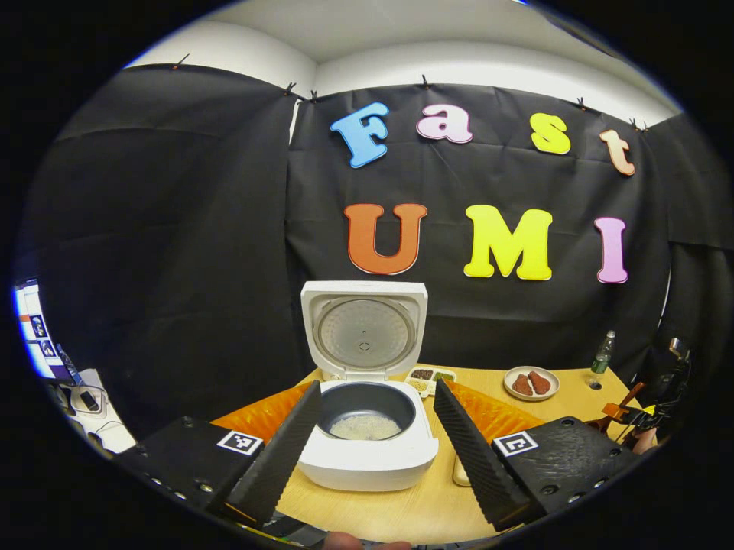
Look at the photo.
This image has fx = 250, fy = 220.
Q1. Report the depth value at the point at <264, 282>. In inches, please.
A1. 32.7

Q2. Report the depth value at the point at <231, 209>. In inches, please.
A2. 27.7

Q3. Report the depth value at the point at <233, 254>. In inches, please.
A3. 28.6

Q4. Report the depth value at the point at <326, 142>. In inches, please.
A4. 33.7

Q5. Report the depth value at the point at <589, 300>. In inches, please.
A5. 24.0

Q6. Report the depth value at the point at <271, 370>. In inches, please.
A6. 32.9

